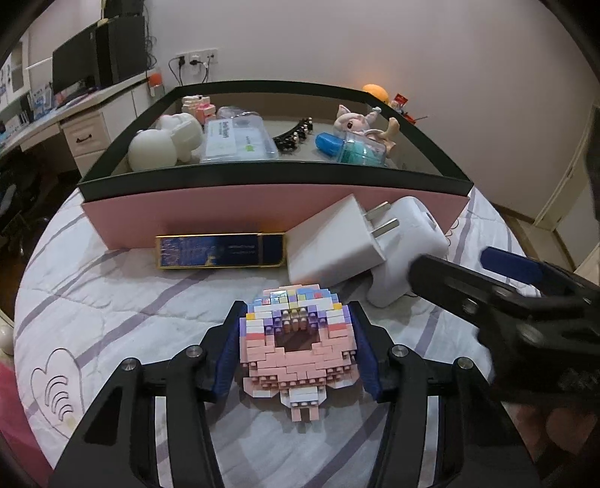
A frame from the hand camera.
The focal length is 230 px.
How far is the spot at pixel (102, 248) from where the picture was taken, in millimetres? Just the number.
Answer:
128
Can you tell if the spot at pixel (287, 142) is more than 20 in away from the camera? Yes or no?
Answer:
no
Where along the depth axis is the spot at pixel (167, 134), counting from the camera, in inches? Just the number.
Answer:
6.1
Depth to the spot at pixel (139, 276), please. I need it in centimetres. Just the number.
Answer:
12.1
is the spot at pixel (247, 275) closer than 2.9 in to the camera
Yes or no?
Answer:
no
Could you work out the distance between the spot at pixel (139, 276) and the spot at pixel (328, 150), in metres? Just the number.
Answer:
0.201
